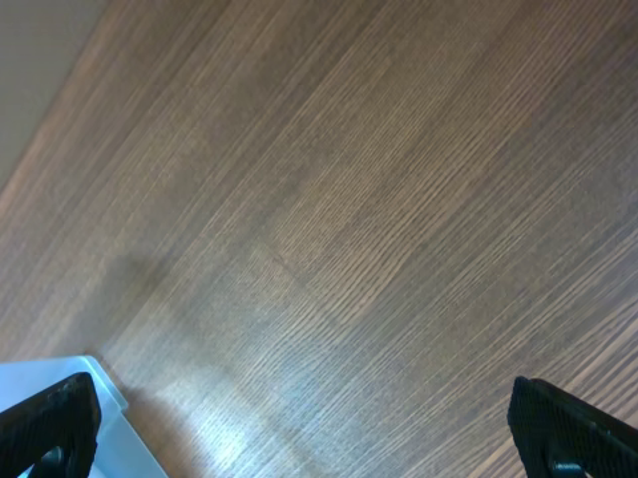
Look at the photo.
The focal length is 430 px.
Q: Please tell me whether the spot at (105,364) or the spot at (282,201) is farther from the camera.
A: The spot at (105,364).
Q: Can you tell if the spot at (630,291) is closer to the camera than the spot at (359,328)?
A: Yes.
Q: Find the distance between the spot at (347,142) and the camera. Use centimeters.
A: 32.0 centimeters.
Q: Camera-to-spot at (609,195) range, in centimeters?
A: 25.8 centimeters.
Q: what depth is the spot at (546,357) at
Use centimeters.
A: 26.4 centimeters.
